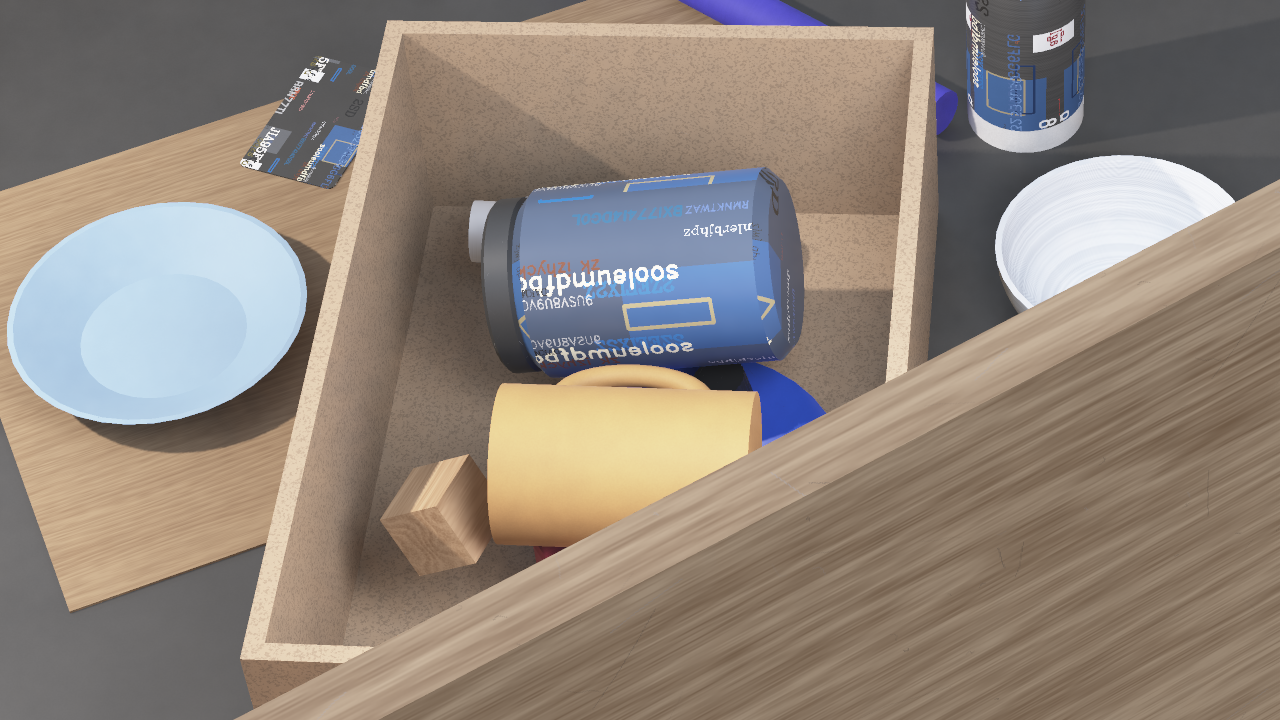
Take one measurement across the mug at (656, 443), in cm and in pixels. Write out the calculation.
True size: about 11.8 cm
Endpoints: (487, 473), (761, 425)
Apparent size = sqrt((761 - 487)^2 + (473 - 425)^2) = 278 px
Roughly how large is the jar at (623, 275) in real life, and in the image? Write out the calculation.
True size: about 14.8 cm
Endpoints: (482, 287), (802, 261)
Apparent size = sqrt((802 - 482)^2 + (287 - 261)^2) = 321 px
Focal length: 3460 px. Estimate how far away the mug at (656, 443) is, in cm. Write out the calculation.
Distance from the camera = focal length * true size / apparent size = 3460 * 11.8 / 278 = 146.9 cm
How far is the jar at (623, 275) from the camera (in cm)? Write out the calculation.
Distance from the camera = focal length * true size / apparent size = 3460 * 14.8 / 321 = 159.5 cm
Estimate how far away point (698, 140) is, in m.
1.674
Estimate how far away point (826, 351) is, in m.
1.641
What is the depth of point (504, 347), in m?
1.572
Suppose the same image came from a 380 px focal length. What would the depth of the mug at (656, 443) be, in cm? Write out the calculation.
Distance from the camera = focal length * true size / apparent size = 380 * 11.8 / 278 = 16.1 cm
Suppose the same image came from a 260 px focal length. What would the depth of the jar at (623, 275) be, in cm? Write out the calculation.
Distance from the camera = focal length * true size / apparent size = 260 * 14.8 / 321 = 12.0 cm
